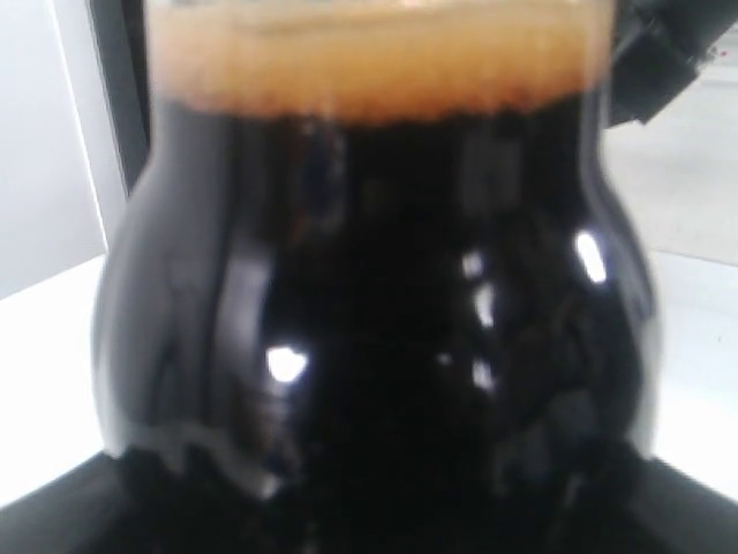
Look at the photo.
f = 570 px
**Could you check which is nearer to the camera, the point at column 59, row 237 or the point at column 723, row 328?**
That's the point at column 723, row 328.

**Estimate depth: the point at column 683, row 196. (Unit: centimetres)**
That's 68.5 cm.

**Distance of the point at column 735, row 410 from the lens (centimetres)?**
Around 33.8 cm.

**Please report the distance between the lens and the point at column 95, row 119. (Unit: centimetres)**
Maybe 92.1 cm.

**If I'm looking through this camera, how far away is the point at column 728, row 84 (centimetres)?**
It's about 103.5 cm away.

